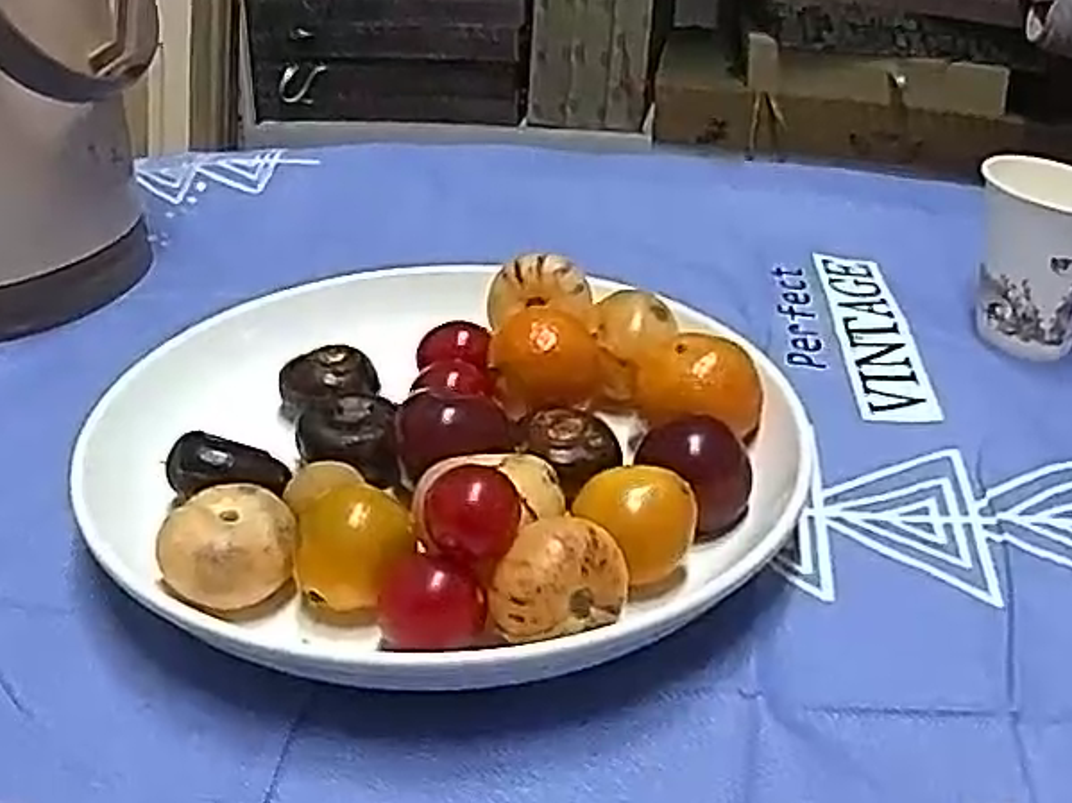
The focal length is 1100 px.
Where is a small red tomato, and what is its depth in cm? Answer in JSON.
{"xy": [430, 601], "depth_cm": 30.8}
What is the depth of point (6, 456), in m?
0.435
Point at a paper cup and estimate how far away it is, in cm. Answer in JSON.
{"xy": [1047, 215], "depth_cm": 44.3}
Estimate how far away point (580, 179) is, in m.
0.664
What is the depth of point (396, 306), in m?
0.483
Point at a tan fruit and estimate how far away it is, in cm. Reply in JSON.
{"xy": [561, 585], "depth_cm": 30.2}
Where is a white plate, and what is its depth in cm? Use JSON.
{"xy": [212, 376], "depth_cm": 44.1}
